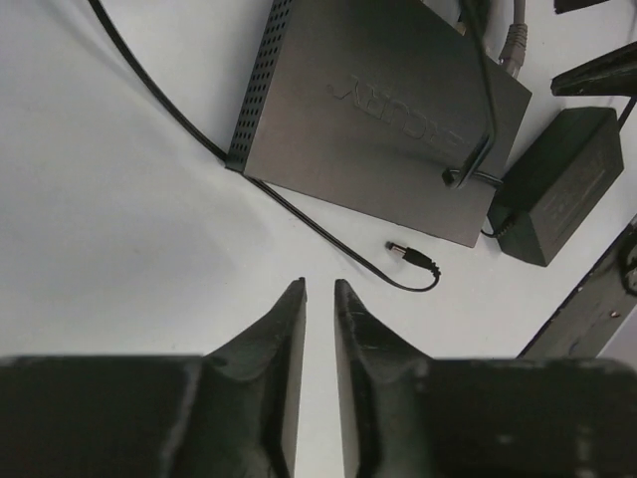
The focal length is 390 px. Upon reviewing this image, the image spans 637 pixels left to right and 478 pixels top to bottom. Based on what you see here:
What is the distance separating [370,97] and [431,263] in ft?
0.356

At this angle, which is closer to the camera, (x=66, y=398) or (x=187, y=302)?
(x=66, y=398)

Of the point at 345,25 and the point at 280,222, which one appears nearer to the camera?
the point at 345,25

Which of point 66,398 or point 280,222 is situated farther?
point 280,222

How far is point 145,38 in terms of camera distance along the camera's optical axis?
14.8cm

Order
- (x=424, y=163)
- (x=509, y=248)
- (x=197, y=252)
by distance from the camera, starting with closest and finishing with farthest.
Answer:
(x=197, y=252) → (x=424, y=163) → (x=509, y=248)

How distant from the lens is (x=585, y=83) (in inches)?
6.71

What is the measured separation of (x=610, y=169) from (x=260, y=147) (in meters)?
0.271

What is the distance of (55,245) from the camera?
0.150m

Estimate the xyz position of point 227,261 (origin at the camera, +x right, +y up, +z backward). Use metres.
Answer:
(-0.046, -0.009, -0.189)

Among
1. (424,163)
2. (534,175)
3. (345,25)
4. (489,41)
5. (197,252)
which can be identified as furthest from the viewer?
(534,175)

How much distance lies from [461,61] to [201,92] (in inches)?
5.03

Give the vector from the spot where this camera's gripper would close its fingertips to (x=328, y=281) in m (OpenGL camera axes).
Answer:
(0.006, -0.005, -0.075)

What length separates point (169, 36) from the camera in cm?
15.2

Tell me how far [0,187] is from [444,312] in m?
0.264

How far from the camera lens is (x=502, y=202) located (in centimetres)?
26.5

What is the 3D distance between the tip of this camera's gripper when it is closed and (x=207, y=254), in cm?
6.3

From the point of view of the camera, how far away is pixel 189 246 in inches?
6.98

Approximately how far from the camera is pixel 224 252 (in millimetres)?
187

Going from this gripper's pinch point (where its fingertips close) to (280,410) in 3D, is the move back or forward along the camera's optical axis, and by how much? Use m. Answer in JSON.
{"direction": "back", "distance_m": 0.088}

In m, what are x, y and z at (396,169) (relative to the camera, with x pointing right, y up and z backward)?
(0.037, 0.036, -0.193)

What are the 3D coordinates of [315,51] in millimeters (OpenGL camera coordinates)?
(-3, 76, -155)

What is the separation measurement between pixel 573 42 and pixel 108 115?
312 mm

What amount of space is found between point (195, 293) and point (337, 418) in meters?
0.139

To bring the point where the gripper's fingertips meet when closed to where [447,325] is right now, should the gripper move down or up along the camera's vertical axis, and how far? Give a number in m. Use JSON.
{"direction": "down", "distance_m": 0.045}

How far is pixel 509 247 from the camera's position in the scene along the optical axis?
29.0 centimetres

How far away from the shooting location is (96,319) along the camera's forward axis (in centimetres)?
16.5
